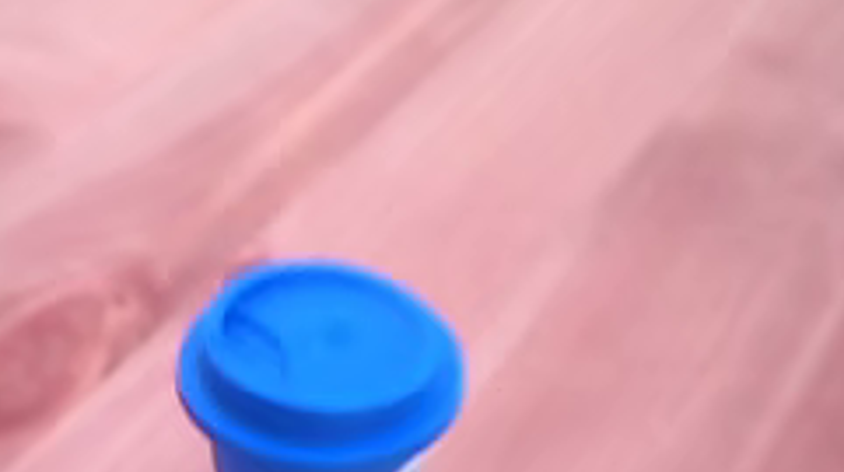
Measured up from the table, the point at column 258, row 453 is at 3.6 centimeters.
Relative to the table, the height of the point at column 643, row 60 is 0.0 centimeters.
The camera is 16.9 centimeters above the table.
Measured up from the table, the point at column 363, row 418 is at 4.0 centimeters.
